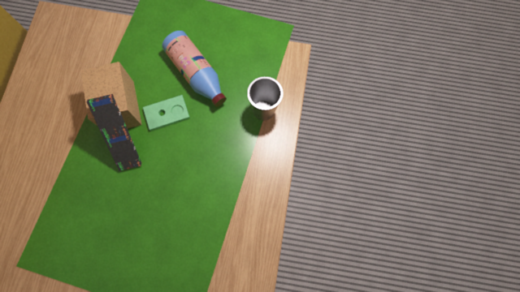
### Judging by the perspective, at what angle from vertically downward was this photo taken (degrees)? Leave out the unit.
15

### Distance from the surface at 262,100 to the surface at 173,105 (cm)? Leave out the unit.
19.3

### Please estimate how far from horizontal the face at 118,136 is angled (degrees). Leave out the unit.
48

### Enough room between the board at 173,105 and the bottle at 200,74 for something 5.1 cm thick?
No.

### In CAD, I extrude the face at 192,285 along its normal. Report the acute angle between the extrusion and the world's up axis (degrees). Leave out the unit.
0

